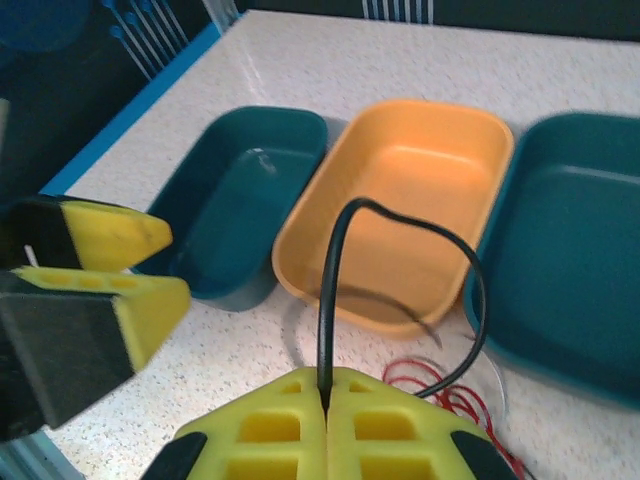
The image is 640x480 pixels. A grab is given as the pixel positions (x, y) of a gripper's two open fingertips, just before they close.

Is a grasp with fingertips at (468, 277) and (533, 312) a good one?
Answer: No

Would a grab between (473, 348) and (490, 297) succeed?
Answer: No

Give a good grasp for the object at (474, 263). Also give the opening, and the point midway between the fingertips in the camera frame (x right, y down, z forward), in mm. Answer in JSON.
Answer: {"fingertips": [[459, 326], [503, 334]], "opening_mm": 28, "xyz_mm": [105, 57, 258]}

